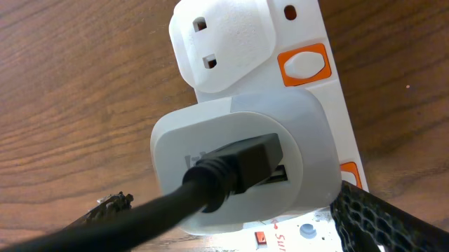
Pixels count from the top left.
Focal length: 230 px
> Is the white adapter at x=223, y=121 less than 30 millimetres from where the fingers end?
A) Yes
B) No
B) No
